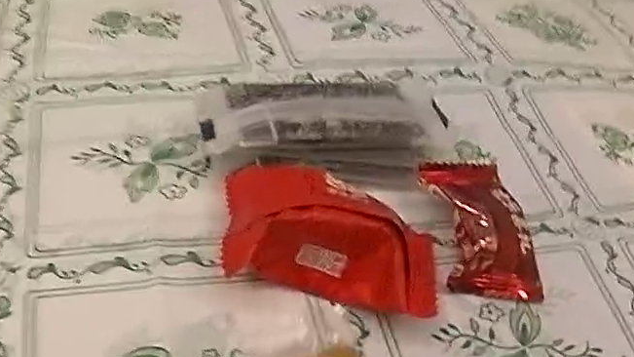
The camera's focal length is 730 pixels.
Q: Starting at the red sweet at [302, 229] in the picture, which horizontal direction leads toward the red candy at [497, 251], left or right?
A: Right.
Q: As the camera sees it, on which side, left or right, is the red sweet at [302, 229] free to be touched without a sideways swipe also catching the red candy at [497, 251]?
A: Left.
